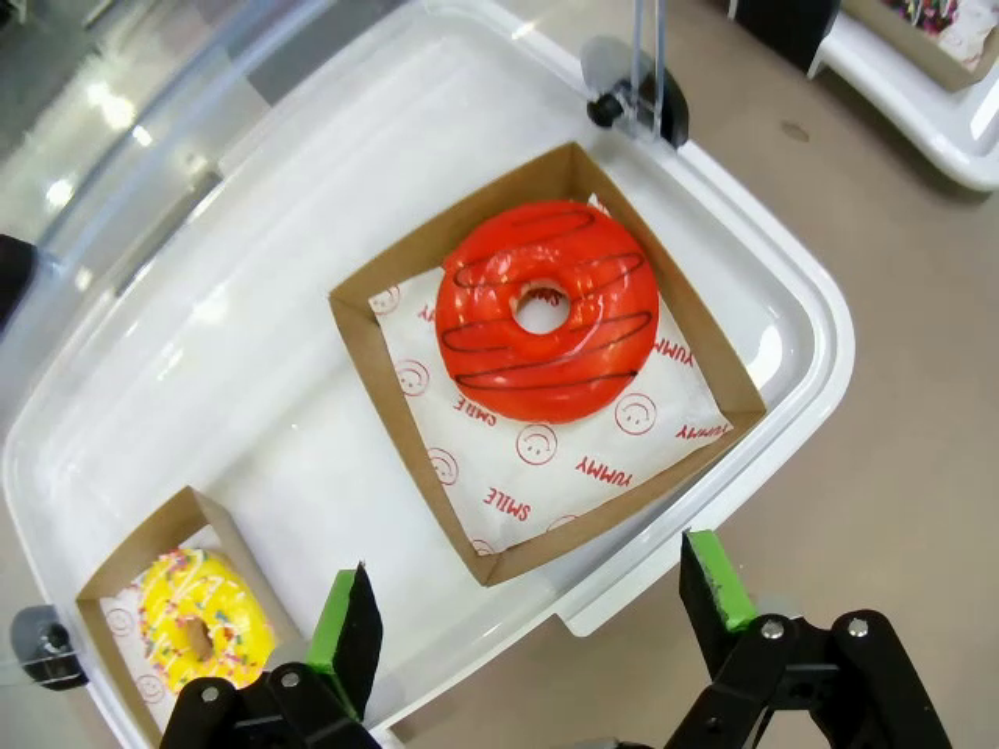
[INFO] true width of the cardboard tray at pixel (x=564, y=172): 13.5 cm
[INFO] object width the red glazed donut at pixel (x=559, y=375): 8.8 cm
